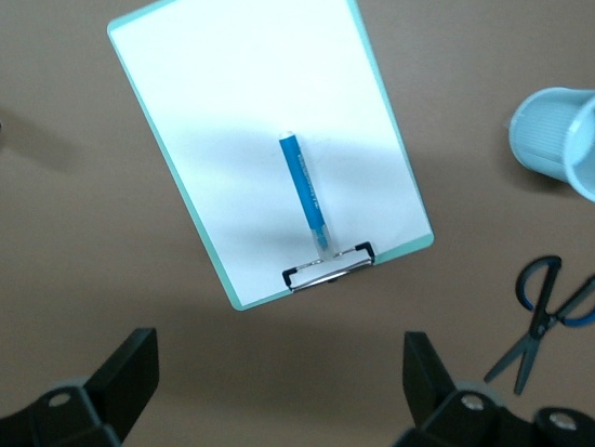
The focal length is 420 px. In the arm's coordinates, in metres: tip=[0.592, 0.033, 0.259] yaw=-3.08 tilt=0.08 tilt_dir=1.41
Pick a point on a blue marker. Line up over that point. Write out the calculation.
Blue marker: pixel (289, 141)
Where the gripper would land: (302, 202)
Offset right in the image ≈ -0.011 m
Offset up in the image ≈ 0.059 m
Image right, in the arm's axes = (cos(yaw), sin(yaw)) = (cos(-3.08), sin(-3.08)) = (-0.998, -0.062)
Image up, in the arm's axes = (-sin(yaw), cos(yaw)) = (0.062, -0.998)
Move = offset right * image right + offset up * image up = -0.011 * (-0.998, -0.062) + 0.059 * (0.062, -0.998) = (0.015, -0.058) m
New position = tip + move = (0.592, 0.033) + (0.015, -0.058) = (0.607, -0.025) m
Length of the move = sqrt(0.015^2 + (-0.058)^2) = 0.060 m
Lined up before the move (within 0.02 m)? 0.060 >= 0.02, so no
